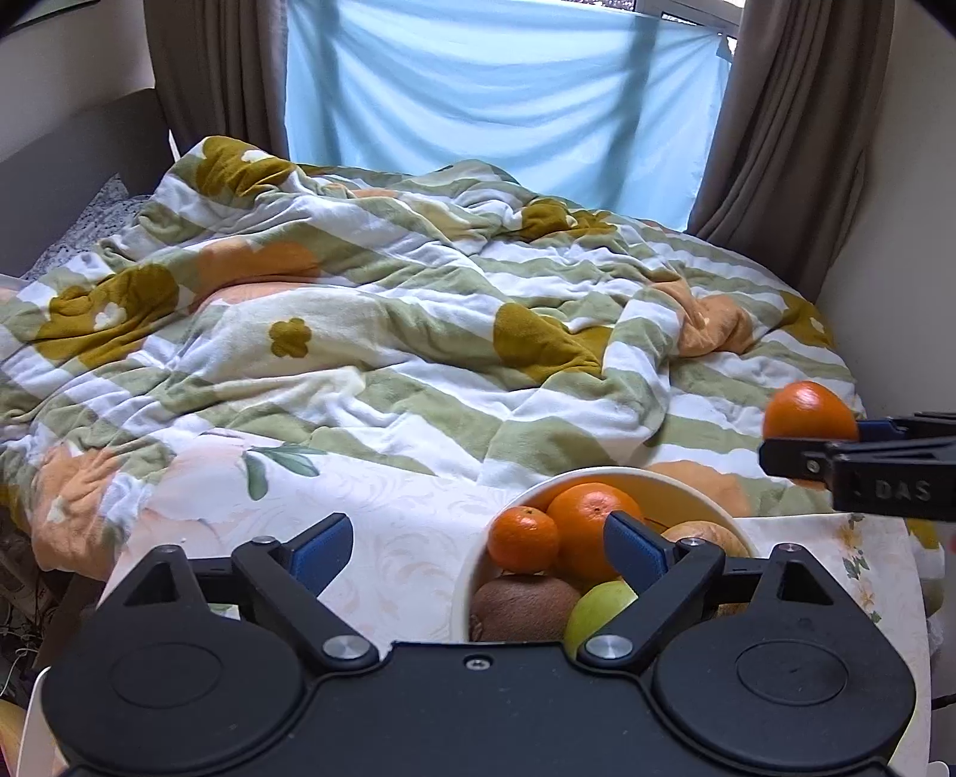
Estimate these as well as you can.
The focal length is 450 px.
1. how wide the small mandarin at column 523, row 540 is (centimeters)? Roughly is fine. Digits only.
4
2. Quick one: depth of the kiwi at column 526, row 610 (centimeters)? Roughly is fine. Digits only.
20
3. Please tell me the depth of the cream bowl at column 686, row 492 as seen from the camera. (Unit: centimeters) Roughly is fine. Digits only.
26
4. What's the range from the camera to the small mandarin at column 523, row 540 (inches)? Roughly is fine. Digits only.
8
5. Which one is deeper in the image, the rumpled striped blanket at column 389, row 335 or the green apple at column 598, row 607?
rumpled striped blanket
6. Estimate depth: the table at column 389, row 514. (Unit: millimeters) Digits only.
274
